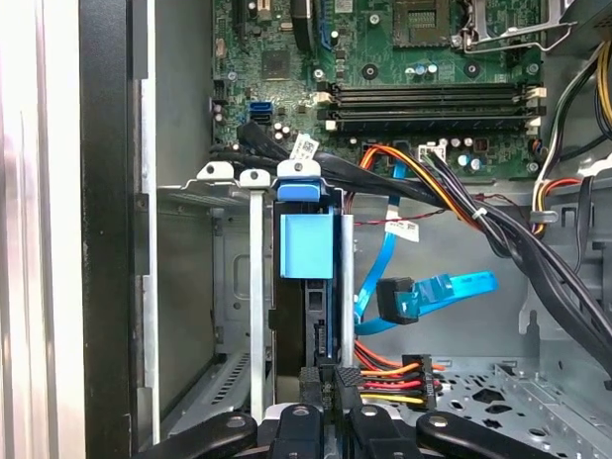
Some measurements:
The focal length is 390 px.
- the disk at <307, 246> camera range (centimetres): 15.8
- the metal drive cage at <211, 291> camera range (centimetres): 30.9
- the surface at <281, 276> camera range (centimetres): 15.8
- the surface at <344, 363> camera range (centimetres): 16.8
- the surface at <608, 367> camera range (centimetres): 18.2
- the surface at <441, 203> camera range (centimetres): 24.6
